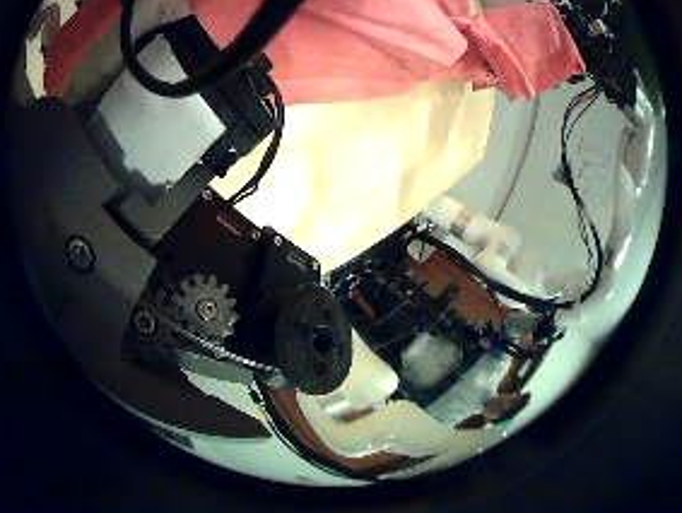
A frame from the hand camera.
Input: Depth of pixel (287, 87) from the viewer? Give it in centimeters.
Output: Pixel (287, 87) sits about 11.9 cm away.
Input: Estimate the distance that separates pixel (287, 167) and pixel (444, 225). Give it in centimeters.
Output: That's roughly 49.6 cm.
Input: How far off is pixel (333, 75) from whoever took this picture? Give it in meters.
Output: I'd say 0.124 m.
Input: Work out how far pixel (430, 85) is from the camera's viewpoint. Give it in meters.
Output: I'd say 0.197 m.
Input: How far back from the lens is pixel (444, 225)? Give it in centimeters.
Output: About 52.0 cm from the camera.
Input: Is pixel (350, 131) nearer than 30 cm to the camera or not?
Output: Yes
